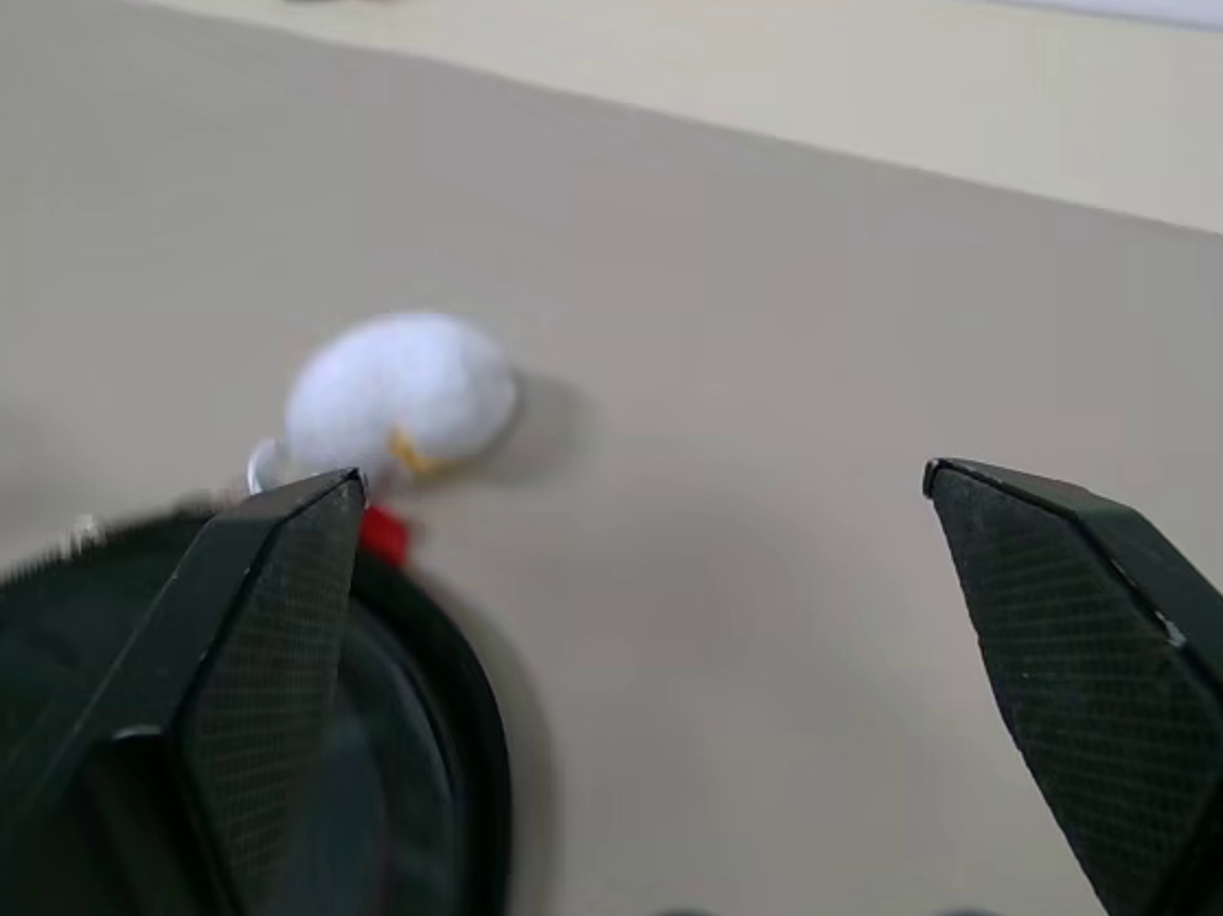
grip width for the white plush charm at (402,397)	6.6 cm
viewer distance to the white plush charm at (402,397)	24.5 cm
